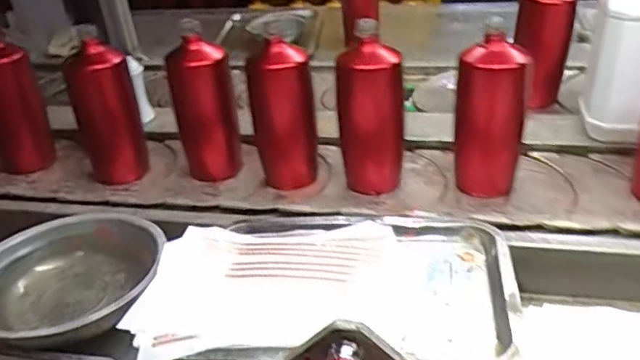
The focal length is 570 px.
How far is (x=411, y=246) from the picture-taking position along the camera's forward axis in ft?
1.952

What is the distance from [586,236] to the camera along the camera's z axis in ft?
2.015

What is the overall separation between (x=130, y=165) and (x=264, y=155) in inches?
8.68

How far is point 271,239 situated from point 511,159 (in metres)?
0.305

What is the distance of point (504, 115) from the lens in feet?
2.174

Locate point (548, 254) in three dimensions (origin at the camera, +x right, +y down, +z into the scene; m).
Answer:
(0.252, 0.082, 0.632)

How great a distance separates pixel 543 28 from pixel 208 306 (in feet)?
2.126

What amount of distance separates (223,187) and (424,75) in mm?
455

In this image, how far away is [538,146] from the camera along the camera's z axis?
2.587ft

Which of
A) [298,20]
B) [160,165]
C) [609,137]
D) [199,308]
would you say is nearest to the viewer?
[199,308]

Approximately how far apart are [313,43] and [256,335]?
3.096 ft

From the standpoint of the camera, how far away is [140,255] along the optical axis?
637 mm

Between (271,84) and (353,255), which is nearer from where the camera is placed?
(353,255)

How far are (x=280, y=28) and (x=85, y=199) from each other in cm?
66.1

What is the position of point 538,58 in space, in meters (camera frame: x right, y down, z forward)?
(0.335, -0.186, 0.879)

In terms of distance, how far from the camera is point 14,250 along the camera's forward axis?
2.131 ft

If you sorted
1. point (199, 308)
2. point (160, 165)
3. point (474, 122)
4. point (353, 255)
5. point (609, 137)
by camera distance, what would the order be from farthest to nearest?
point (160, 165) > point (609, 137) > point (474, 122) > point (353, 255) > point (199, 308)

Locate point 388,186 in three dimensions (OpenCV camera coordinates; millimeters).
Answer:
(88, 8, 738)

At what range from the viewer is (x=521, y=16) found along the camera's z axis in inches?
34.68

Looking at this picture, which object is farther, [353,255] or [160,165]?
[160,165]

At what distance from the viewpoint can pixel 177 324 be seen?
1.640 feet

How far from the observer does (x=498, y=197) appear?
0.700 meters

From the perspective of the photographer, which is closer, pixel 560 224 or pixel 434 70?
pixel 560 224
